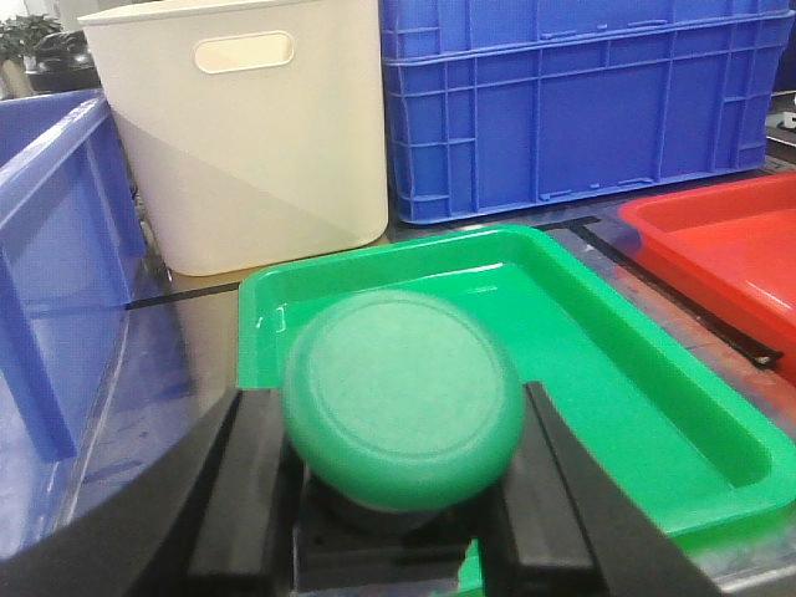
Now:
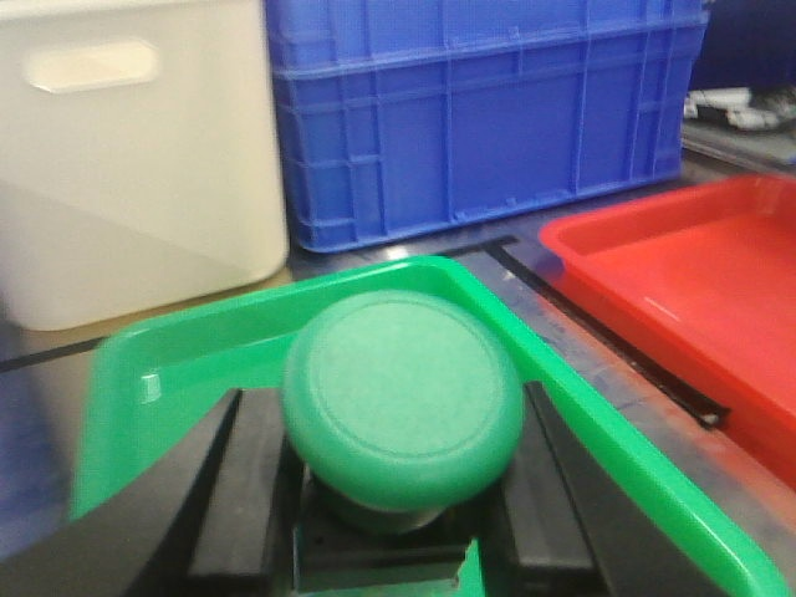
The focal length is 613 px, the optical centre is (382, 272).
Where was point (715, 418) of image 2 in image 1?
[768, 360]
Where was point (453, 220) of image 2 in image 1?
[538, 201]
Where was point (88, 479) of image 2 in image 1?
[238, 368]
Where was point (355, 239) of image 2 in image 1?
[448, 214]
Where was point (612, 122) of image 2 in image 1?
[697, 112]
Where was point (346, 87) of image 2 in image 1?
[447, 74]
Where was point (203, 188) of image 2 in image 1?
[322, 159]
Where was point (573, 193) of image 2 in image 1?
[655, 180]
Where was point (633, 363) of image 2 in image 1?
[698, 318]
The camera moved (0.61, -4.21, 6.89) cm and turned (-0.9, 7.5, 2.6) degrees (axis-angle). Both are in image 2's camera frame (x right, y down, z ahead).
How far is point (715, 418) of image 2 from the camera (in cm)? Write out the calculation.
Same point in image 1: (768, 360)
Lens distortion: small
Corrected for the turn = (768, 360) rotated by (0.9, -7.5, -2.6) degrees = (666, 330)
Parallax in y = 330 - 418 = -88 px
Pixels from centre = 330 - 272 = 58 px
Depth = (focal length * move down - pixels from centre * move ahead) / parallax = (613 * (-4.21) - 58 * 6.89) / (-88) = (-2580.73 - 399.62) / (-88) = -2980.35 / (-88) = 33.9 cm
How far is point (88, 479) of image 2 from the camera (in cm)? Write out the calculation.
Same point in image 1: (238, 368)
Lens distortion: small
Corrected for the turn = (238, 368) rotated by (0.9, -7.5, -2.6) degrees = (155, 370)
Parallax in y = 370 - 479 = -109 px
Pixels from centre = 370 - 272 = 98 px
Depth = (focal length * move down - pixels from centre * move ahead) / parallax = (613 * (-4.21) - 98 * 6.89) / (-109) = (-2580.73 - 675.22) / (-109) = -3255.95 / (-109) = 29.9 cm
